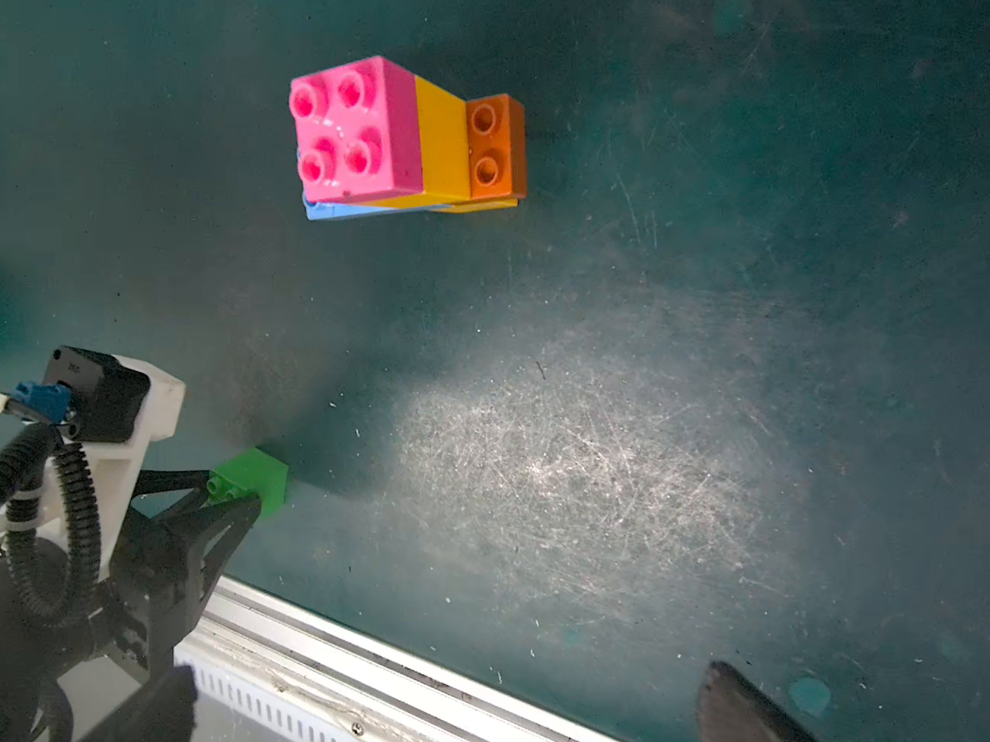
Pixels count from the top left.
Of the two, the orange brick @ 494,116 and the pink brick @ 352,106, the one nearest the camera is the pink brick.
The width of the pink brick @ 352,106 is 3.6cm.
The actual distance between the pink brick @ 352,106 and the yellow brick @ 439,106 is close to 3.9cm.
